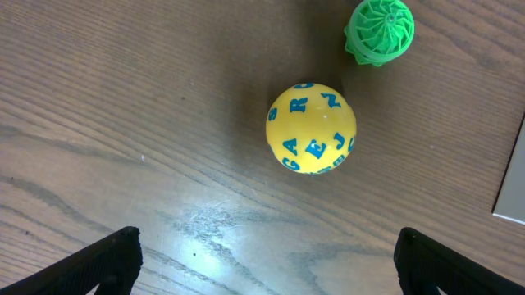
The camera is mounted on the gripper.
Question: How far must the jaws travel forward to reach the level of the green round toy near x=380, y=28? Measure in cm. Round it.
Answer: 15

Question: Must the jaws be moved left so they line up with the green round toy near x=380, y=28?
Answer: no

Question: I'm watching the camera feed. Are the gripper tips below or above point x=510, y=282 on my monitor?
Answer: above

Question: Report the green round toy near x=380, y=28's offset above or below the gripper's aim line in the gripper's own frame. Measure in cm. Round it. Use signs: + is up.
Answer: +7

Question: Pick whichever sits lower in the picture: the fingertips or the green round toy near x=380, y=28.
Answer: the fingertips

